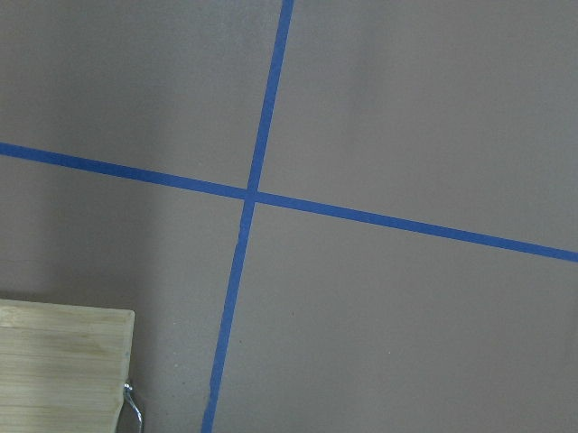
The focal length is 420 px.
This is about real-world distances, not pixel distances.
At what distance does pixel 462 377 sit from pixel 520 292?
106 mm

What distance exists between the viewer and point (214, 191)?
37.5 cm

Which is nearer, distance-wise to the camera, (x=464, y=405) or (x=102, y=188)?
(x=102, y=188)

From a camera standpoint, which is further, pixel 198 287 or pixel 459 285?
pixel 459 285

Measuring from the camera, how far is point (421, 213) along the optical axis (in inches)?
16.04

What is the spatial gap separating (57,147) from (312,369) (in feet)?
1.001

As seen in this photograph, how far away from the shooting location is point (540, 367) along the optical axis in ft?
1.452

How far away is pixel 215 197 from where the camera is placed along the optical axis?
375mm

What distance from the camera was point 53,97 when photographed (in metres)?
0.348

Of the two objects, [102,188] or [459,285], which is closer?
[102,188]

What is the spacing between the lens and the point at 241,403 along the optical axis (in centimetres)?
39.4

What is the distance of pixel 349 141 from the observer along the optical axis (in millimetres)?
391

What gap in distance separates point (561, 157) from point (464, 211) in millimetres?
120

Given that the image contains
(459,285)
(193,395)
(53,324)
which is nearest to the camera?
(53,324)

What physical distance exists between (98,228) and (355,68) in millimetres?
272

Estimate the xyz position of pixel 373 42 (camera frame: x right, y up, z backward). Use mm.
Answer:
(78, 160, -387)

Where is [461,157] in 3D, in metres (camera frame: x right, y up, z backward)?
(0.169, 0.057, -0.409)

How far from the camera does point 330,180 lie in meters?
0.391

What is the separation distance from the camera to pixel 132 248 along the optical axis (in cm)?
36.8

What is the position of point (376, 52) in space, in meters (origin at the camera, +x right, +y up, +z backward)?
(0.081, 0.151, -0.388)

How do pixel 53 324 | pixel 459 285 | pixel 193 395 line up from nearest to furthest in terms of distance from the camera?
pixel 53 324, pixel 193 395, pixel 459 285

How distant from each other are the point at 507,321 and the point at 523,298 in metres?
0.030

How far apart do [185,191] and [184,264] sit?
6.6cm
